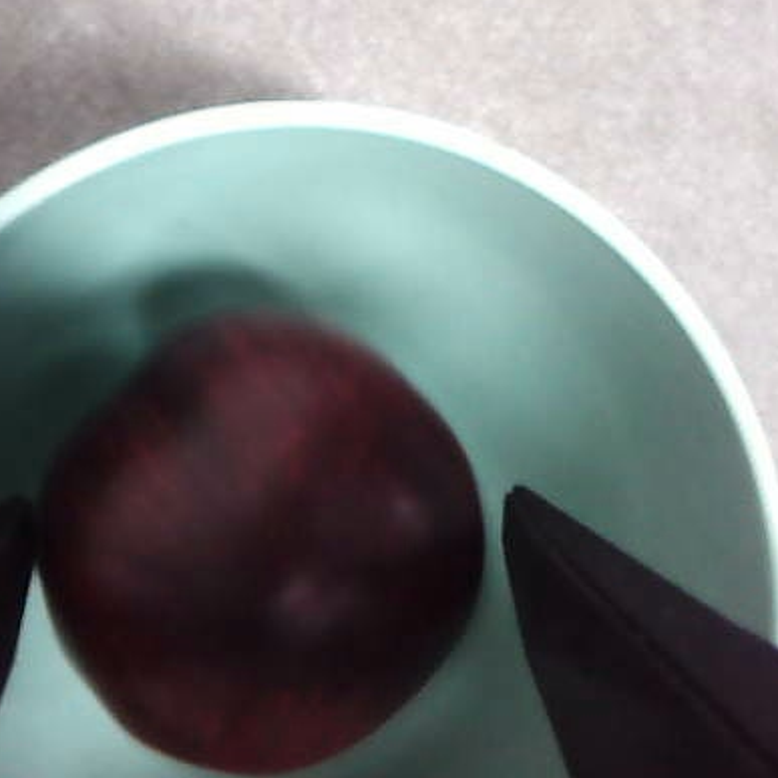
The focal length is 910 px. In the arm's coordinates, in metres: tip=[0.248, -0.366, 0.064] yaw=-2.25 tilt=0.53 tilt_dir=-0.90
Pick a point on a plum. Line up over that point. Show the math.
Plum: pixel (270, 549)
Going straight down, the gripper lands at: (280, 518)
Gap right in the picture ≈ -0.004 m
Gap up in the picture ≈ -0.001 m
Picture right, in the arm's axes = (cos(yaw), sin(yaw)) = (cos(-2.25), sin(-2.25)) = (-0.628, -0.778)
Picture up, in the arm's axes = (-sin(yaw), cos(yaw)) = (0.778, -0.628)
Move = gap right × picture right + gap up × picture up = -0.004 × (-0.628, -0.778) + (-0.001) × (0.778, -0.628) = (0.002, 0.004) m
Target = tip + move = (0.248, -0.366) + (0.002, 0.004) = (0.250, -0.362) m
Length of the move = √(0.002² + 0.004²) = 0.004 m
Already lined up (within 0.02 m)? 0.004 < 0.02, so yes
